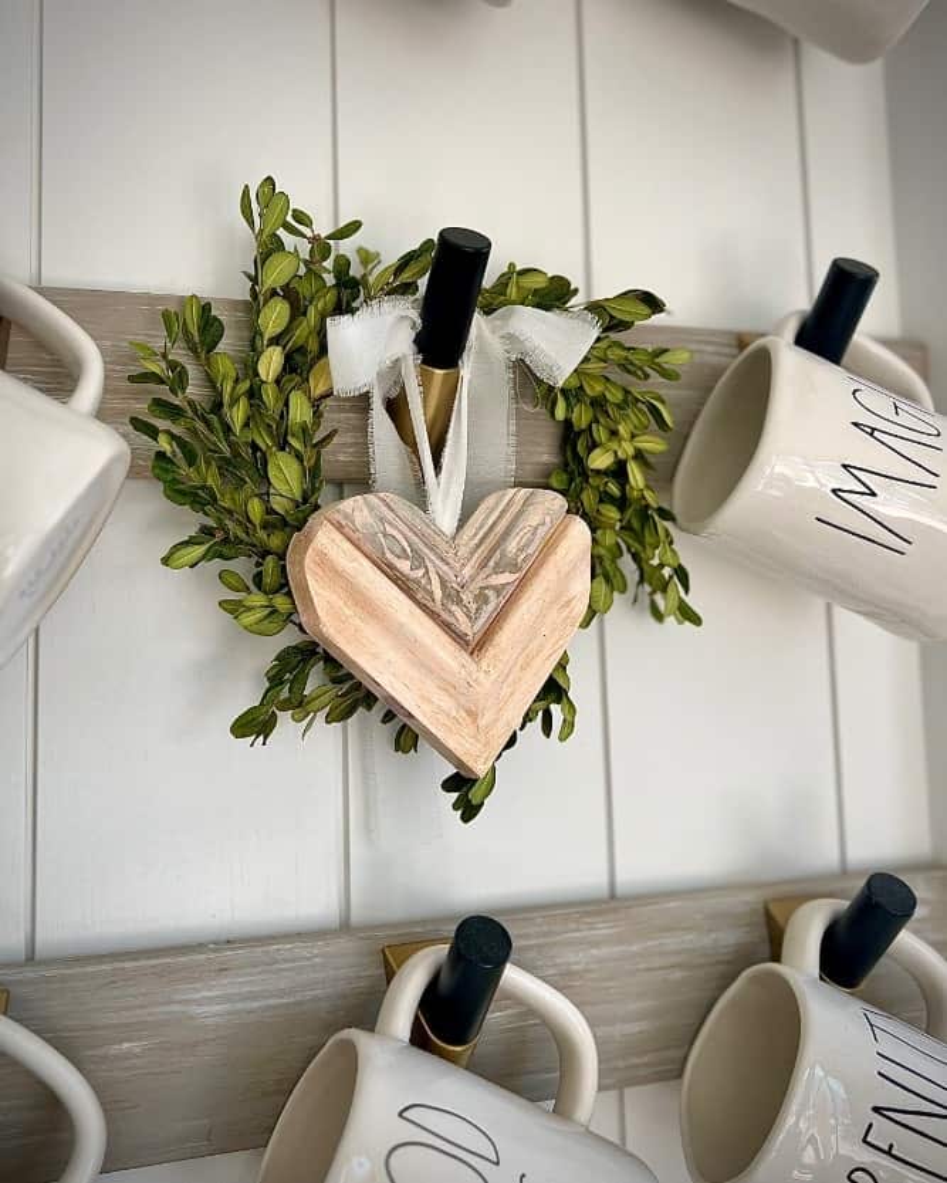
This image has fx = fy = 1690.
What's the distance to the green boxwood wreath from the camera position?
Answer:
65.8 centimeters
Quick one: depth of the wooden heart ornament?
Answer:
63.9 centimeters
I need the actual distance from the spot at (943, 313) to the green boxwood wreath near (287, 445), not the on-screen one.
Answer:
33.1 centimeters
Estimate how far from the lens the spot at (621, 849) is.
Answer:
74.6 centimeters
Between the spot at (619, 145) and the wooden heart ornament near (446, 608), what's the distance?
Answer:
26.4 centimeters
